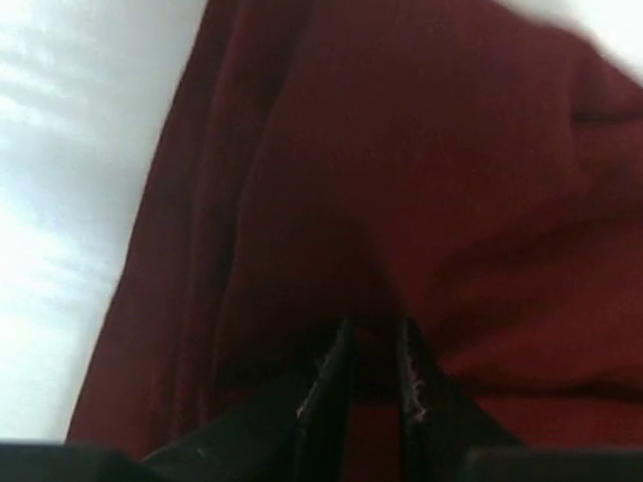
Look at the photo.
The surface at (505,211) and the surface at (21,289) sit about 10 cm from each other.
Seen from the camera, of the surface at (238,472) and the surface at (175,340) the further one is the surface at (175,340).
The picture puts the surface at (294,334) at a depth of 14 cm.
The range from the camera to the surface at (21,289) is 14 cm.
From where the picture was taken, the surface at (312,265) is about 13 cm away.
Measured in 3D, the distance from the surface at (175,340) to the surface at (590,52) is 10 cm.
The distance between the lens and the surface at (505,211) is 14 cm.
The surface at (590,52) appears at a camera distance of 13 cm.
